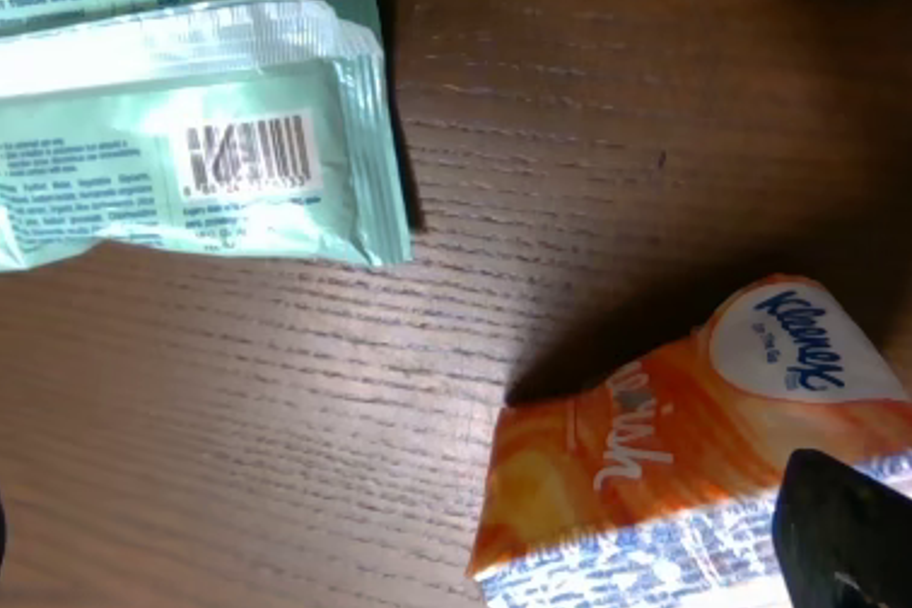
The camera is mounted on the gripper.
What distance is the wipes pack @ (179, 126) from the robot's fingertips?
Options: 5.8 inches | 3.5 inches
3.5 inches
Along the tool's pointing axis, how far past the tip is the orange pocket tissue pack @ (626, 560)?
0.6 inches
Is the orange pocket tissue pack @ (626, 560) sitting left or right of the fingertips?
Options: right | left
right
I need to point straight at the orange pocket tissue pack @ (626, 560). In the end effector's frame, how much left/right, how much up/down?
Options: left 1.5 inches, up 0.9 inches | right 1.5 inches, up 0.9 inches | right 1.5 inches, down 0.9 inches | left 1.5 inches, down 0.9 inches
right 1.5 inches, down 0.9 inches
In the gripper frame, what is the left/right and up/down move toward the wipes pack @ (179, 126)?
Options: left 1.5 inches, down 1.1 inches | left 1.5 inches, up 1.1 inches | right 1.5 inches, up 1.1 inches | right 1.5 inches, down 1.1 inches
left 1.5 inches, up 1.1 inches
